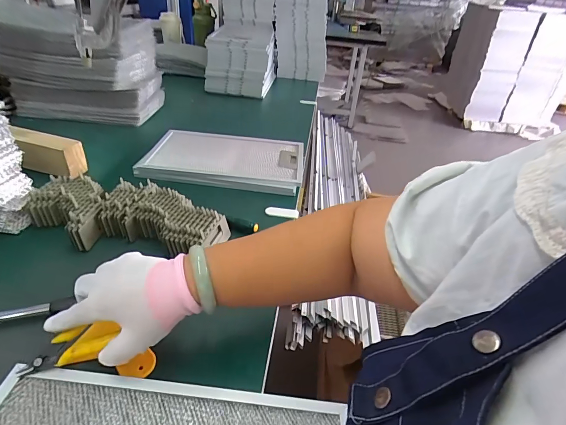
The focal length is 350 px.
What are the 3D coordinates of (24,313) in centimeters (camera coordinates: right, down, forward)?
(-30.8, 12.0, 41.2)

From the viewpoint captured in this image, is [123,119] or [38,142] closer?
[38,142]

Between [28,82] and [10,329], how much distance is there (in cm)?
75.7

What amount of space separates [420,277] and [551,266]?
0.095 meters

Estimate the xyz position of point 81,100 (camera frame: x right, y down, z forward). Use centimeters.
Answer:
(-53.1, -29.6, 91.1)

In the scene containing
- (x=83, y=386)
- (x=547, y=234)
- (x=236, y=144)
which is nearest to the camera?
(x=547, y=234)

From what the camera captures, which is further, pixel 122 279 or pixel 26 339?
pixel 26 339

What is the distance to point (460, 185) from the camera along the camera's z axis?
10.37 inches

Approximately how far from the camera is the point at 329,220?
35.8 cm

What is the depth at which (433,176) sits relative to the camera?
0.296 metres

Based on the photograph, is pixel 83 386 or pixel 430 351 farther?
pixel 83 386

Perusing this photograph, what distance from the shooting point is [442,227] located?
26.1 cm

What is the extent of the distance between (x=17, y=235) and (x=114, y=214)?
16.1cm

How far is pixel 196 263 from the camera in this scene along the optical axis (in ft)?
1.144

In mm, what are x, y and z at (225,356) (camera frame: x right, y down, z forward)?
(-69, 173, 417)

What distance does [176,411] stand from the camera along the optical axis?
0.338m

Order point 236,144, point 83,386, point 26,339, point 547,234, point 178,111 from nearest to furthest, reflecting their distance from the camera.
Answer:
point 547,234 < point 83,386 < point 26,339 < point 236,144 < point 178,111

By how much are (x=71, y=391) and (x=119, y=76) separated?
2.476ft

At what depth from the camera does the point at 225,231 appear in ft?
1.832

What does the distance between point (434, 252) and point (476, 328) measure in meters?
0.068

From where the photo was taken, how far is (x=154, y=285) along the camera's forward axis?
343mm

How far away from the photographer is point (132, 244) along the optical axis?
1.770 ft

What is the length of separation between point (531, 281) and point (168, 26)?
166.3 cm
